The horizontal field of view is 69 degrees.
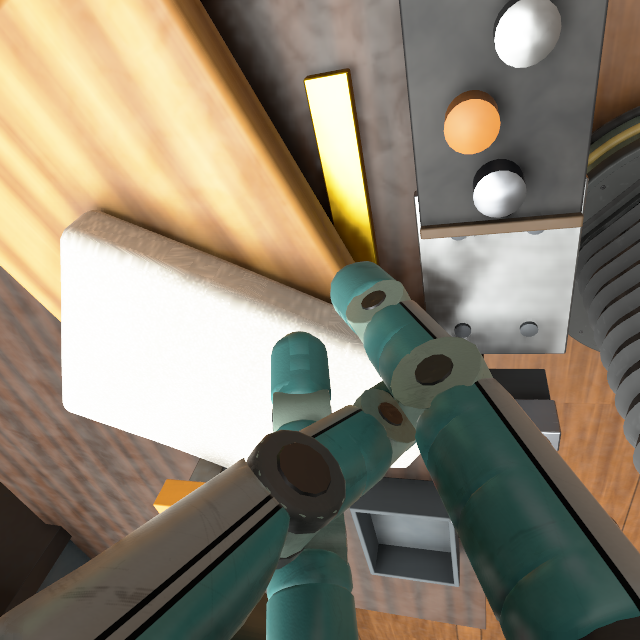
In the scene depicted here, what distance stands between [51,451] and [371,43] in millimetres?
878

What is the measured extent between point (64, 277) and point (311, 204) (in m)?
0.209

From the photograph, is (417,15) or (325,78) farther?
(325,78)

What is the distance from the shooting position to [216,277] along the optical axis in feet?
1.227

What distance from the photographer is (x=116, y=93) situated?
12.91 inches

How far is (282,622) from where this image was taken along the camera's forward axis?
9.5 cm

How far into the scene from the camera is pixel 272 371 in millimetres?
144

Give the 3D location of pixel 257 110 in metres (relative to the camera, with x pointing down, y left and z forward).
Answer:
(-0.156, 0.047, 0.349)

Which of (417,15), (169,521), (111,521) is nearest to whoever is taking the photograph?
(169,521)

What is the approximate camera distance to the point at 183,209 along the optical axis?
0.378 meters

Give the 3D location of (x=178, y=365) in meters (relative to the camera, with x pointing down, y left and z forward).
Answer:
(0.041, 0.128, 0.423)

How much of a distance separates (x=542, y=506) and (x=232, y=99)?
32.9 centimetres

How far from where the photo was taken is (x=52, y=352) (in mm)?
670

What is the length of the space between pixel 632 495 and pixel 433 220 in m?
1.902

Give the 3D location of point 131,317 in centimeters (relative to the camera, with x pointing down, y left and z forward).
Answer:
(-0.2, 15.8, 39.4)

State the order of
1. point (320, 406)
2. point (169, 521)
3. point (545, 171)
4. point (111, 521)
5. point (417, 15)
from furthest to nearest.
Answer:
point (111, 521) → point (545, 171) → point (417, 15) → point (320, 406) → point (169, 521)

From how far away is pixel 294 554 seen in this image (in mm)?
83

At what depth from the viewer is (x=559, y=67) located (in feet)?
0.981

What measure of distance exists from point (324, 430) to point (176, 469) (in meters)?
0.791

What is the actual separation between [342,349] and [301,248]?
0.292 ft

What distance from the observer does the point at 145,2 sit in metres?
0.290
